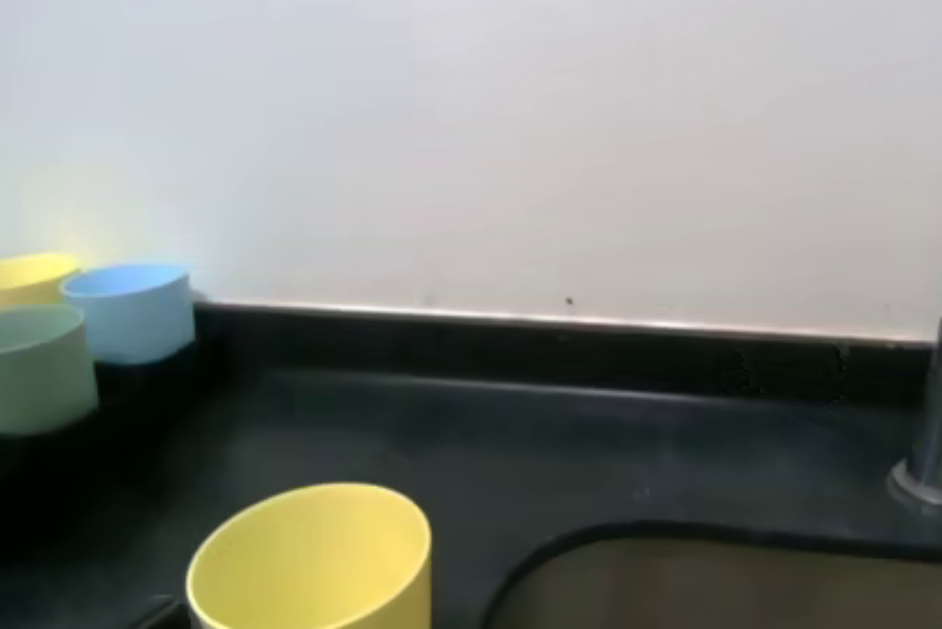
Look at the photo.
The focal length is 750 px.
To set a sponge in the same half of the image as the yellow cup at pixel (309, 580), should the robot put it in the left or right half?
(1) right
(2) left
(2) left
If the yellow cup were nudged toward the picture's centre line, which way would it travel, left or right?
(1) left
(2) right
(2) right
